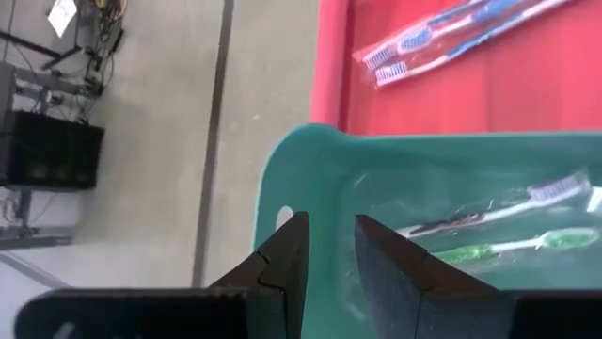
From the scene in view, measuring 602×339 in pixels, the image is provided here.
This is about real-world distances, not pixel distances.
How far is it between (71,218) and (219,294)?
2861 mm

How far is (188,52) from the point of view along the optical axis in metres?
1.827

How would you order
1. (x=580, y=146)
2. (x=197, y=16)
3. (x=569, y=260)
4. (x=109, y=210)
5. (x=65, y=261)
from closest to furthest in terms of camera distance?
(x=580, y=146) → (x=569, y=260) → (x=197, y=16) → (x=109, y=210) → (x=65, y=261)

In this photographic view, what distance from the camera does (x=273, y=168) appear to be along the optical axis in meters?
0.225

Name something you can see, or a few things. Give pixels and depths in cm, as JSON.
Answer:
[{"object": "dark handle", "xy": [461, 222], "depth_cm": 25.5}]

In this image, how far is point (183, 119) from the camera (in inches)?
69.87

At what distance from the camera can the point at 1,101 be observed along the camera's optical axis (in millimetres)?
1842

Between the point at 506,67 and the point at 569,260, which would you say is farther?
the point at 506,67

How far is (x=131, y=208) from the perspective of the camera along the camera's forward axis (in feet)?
6.326

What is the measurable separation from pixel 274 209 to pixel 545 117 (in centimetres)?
22.6

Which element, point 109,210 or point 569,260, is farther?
point 109,210

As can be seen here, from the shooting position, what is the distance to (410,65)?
0.927ft

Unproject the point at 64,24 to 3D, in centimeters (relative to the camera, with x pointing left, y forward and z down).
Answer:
(189.1, 238.2, -117.2)

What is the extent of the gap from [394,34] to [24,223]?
9.209 ft

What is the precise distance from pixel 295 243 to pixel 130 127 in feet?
7.562

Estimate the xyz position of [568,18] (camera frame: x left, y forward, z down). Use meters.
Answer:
(-0.210, 0.239, -0.122)

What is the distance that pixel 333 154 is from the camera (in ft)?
0.842

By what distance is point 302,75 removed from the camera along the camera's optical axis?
1392 mm
